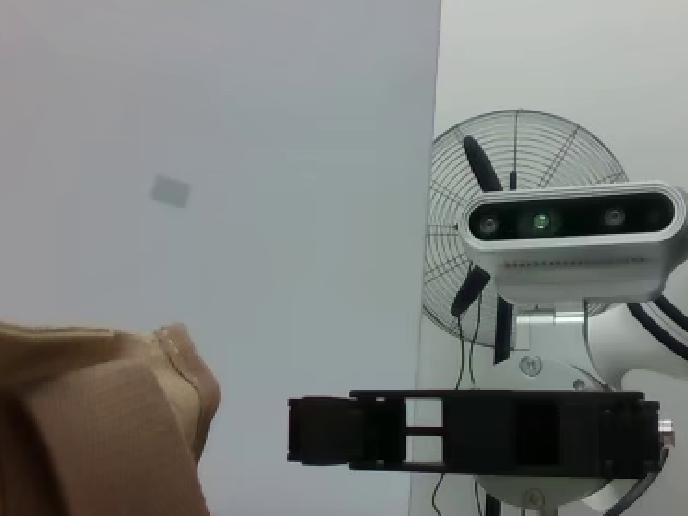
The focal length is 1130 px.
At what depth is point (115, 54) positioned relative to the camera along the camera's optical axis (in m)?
0.916

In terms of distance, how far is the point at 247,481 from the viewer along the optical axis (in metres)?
0.924

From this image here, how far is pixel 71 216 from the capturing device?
927 millimetres

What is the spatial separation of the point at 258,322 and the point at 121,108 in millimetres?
207

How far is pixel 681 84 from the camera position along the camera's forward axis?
2273 millimetres

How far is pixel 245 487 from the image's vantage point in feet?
3.033

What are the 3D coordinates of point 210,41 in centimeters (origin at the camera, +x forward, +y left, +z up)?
(90.6, 10.7, 17.3)

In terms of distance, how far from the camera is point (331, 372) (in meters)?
0.910

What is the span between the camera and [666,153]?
2.283 meters

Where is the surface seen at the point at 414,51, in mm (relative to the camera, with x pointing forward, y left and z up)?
(888, -55, 161)

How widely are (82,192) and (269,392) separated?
0.226 metres

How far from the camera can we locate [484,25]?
2.300 m

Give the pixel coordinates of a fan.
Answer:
(481,164)

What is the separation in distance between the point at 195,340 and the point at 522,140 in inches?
60.16

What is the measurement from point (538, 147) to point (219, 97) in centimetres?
151.3
